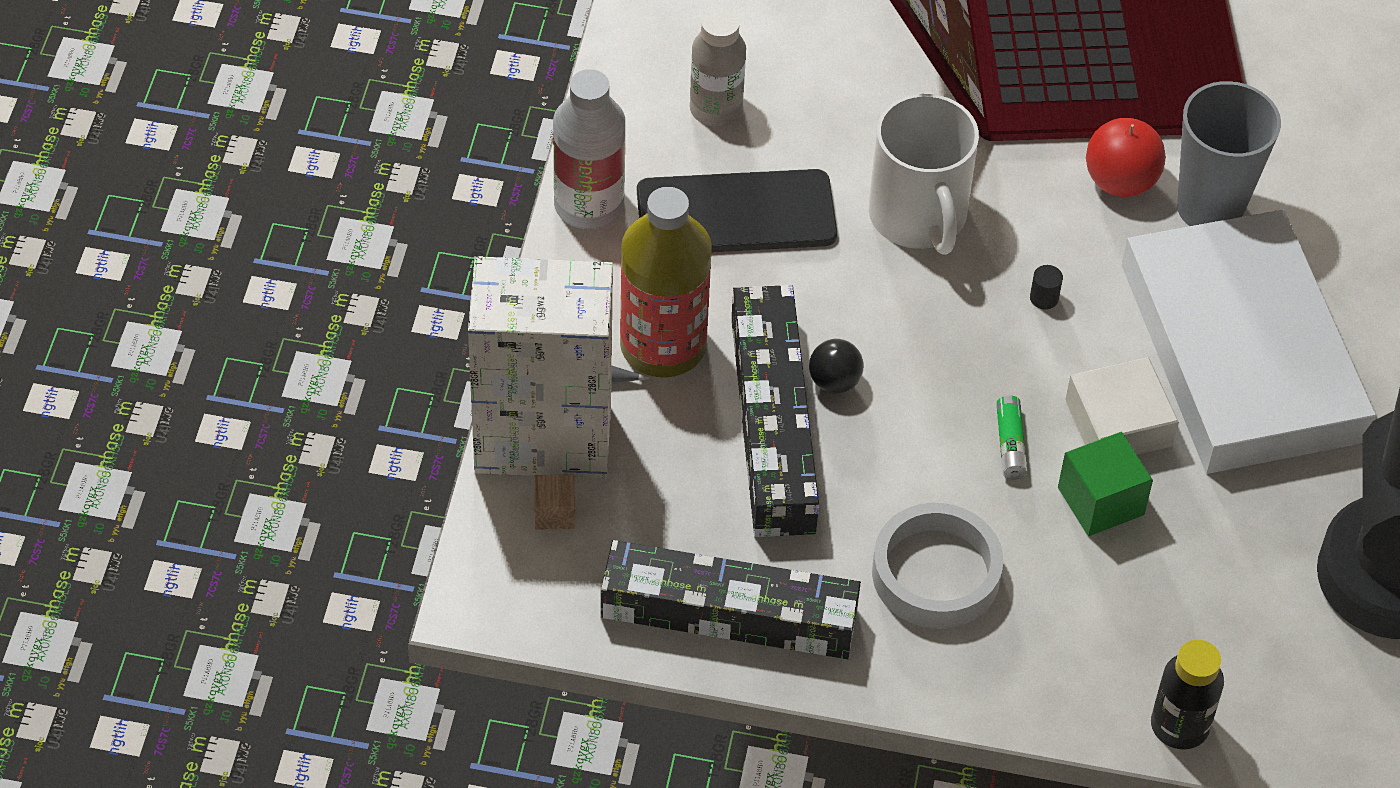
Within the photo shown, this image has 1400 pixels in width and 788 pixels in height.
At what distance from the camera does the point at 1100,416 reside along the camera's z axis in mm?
2513

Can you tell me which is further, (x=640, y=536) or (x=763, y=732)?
(x=763, y=732)

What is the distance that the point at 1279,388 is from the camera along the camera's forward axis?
8.305ft

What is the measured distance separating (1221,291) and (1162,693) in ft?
1.229

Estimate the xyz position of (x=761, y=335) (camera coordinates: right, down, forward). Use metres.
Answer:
(0.046, -0.044, 2.539)

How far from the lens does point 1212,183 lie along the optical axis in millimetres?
2603

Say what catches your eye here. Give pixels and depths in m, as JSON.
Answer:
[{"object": "box", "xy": [729, 599], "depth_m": 2.405}, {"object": "cup", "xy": [1223, 150], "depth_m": 2.660}]

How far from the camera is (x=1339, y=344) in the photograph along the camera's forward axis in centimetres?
255.7

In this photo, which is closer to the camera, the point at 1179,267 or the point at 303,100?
the point at 1179,267

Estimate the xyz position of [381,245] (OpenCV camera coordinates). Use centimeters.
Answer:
(-35.4, -16.5, 373.4)

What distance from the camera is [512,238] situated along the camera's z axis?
12.287ft

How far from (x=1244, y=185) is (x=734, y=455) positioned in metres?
0.455

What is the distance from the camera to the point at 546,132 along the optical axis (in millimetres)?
3835

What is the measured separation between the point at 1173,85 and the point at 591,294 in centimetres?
60.8

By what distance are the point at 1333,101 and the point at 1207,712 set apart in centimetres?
62.8

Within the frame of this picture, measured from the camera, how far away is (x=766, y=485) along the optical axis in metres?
2.460

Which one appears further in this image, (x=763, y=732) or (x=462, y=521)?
(x=763, y=732)

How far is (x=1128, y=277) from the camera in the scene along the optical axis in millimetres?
2628
